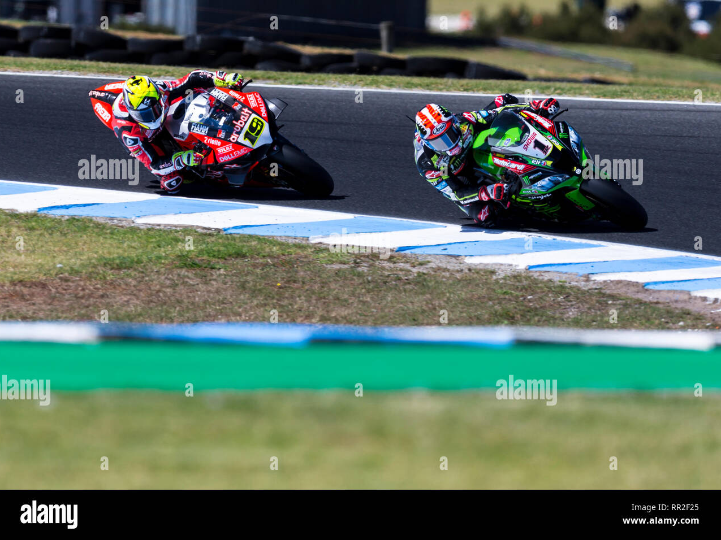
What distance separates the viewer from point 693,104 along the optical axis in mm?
24314

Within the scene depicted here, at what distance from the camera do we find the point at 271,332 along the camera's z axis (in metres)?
9.64

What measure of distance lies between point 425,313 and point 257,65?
16974 mm

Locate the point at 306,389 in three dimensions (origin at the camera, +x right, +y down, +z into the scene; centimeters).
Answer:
(-26, 58, 923)

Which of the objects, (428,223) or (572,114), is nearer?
(428,223)

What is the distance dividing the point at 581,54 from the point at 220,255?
48992 mm

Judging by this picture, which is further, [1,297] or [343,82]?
[343,82]

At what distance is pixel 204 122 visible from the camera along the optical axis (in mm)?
18374

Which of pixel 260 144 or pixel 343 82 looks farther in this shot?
pixel 343 82

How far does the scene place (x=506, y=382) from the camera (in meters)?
9.36

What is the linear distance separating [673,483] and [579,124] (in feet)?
49.7

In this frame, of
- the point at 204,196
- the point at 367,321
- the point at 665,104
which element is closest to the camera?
the point at 367,321

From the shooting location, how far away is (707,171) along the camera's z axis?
20439mm

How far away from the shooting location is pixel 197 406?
8.73m

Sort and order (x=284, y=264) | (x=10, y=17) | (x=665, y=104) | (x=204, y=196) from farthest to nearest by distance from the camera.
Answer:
(x=10, y=17), (x=665, y=104), (x=204, y=196), (x=284, y=264)

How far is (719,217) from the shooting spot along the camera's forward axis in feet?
61.1

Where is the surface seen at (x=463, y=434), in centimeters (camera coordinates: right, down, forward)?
(45, 72, 830)

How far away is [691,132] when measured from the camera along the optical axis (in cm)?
2219

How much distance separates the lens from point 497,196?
58.0 feet

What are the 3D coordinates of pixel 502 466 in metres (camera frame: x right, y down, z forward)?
(0.58, 0.81, 7.78)

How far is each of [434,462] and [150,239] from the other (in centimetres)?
922

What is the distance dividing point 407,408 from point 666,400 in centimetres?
132

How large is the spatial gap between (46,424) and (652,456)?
2648mm
